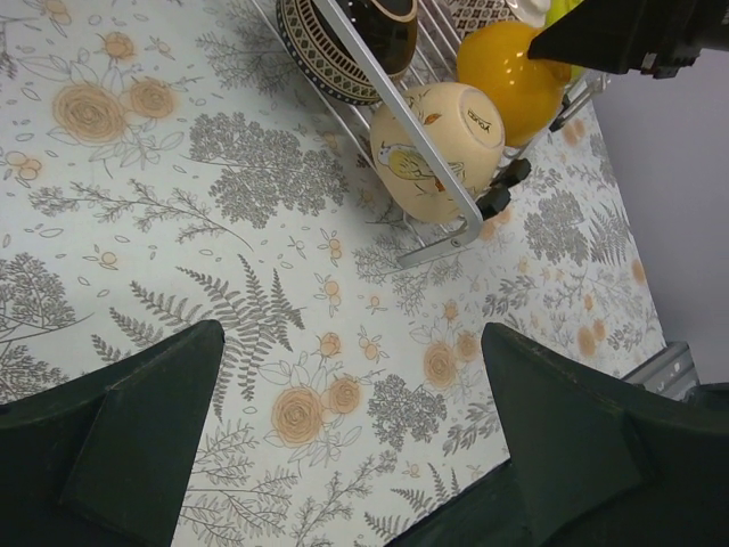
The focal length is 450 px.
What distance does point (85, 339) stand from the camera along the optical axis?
249 millimetres

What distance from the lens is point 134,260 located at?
10.71 inches

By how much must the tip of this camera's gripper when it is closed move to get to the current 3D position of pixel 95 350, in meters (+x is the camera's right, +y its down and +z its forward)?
(-0.146, 0.023, 0.101)

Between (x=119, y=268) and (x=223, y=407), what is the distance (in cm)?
10.7

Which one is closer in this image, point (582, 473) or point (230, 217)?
point (582, 473)

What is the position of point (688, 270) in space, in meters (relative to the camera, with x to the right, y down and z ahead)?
(0.524, -0.011, 0.695)

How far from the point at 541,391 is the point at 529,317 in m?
0.417

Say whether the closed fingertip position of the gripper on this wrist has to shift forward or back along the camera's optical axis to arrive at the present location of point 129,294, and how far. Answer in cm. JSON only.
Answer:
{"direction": "forward", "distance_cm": 11.7}

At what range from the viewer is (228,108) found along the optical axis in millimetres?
331

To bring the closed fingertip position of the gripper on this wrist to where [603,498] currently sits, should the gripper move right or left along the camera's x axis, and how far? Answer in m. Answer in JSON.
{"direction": "right", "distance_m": 0.045}

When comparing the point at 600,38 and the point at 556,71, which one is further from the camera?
the point at 556,71

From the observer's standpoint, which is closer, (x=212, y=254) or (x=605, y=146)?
(x=212, y=254)

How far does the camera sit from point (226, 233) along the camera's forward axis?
310 mm

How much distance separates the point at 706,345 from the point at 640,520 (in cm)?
81.2

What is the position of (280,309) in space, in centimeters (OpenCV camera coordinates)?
(-5.4, 2.3, 32.2)

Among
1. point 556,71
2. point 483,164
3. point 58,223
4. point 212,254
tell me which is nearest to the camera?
point 58,223

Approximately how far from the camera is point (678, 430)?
60 mm

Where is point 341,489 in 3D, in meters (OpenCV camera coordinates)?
(-0.010, 0.152, 0.320)

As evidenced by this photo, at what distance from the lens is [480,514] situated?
39.1cm

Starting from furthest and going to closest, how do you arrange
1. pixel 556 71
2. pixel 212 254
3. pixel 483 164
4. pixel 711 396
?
1. pixel 711 396
2. pixel 556 71
3. pixel 483 164
4. pixel 212 254

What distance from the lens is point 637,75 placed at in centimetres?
69.8

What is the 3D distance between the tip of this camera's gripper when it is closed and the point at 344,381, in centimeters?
20.0

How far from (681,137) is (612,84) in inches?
5.46

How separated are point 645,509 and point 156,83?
341 mm

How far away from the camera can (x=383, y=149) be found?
1.096ft

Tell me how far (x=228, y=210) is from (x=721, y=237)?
2.366 ft

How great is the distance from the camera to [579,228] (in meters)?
0.601
